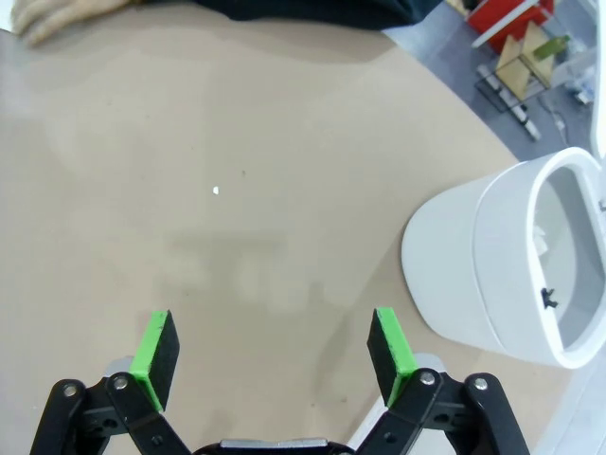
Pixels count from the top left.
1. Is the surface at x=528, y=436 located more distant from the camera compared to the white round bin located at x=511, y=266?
yes
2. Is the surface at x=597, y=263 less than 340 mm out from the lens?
yes
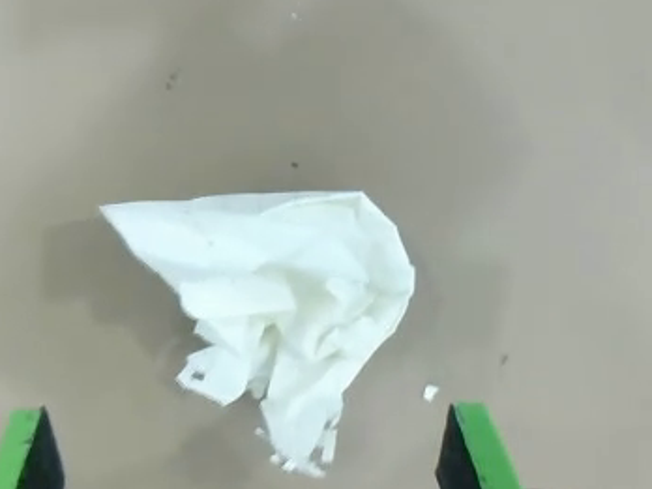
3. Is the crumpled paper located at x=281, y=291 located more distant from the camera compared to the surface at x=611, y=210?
no
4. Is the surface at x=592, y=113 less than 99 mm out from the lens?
no
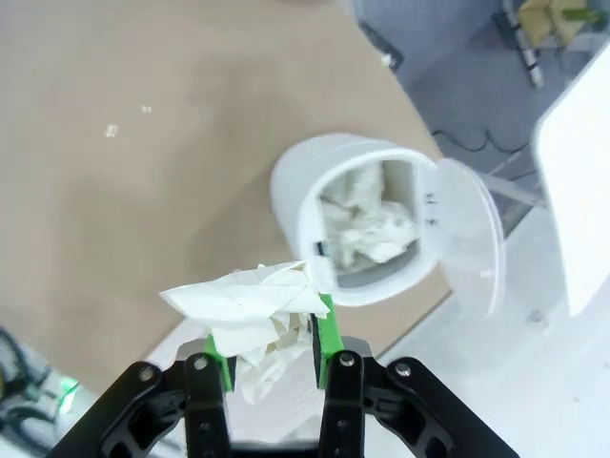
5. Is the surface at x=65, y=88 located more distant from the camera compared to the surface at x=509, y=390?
no
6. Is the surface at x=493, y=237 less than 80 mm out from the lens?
no
